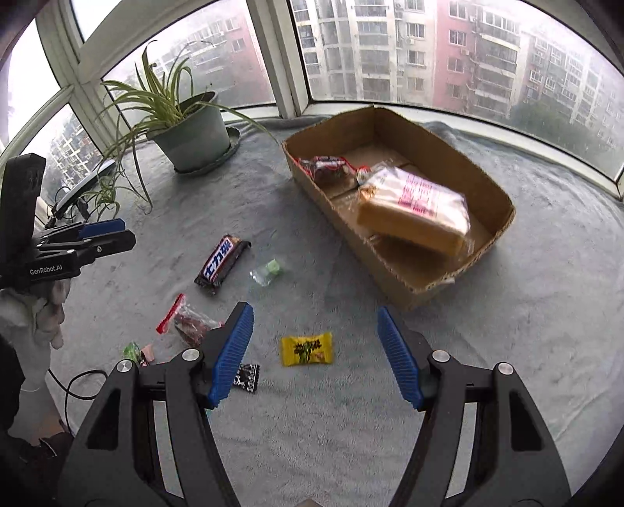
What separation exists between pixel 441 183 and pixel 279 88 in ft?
1.039

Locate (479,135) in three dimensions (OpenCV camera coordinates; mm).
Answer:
(305, -203, 329)

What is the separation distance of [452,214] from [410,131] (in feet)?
0.526

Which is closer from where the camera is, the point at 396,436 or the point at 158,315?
the point at 396,436

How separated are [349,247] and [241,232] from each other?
0.458ft

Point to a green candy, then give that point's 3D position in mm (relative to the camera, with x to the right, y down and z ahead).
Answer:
(272, 267), at (-44, 23, 255)

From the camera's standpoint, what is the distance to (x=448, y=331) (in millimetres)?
195

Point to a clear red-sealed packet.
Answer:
[187, 322]

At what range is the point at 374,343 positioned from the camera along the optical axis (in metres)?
0.205

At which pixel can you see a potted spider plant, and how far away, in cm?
(191, 129), 32.1 cm

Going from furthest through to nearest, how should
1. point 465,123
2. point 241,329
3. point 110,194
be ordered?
point 110,194 > point 465,123 > point 241,329

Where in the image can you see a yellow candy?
(307, 349)

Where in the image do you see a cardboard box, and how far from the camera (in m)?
(491, 187), 0.208 m

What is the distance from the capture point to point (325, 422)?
17.1 centimetres

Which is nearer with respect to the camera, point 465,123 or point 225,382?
point 225,382

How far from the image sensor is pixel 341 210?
0.288 m

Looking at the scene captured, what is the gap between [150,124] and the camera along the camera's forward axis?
0.308 meters

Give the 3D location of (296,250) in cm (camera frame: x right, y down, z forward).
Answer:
(-2.0, 0.5, 27.3)

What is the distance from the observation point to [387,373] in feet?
0.615

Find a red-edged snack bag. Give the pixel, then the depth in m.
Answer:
[328,168], 0.285 m

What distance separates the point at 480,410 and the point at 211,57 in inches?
25.03

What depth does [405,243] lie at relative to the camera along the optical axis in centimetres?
24.9

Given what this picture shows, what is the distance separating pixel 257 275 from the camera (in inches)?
10.04
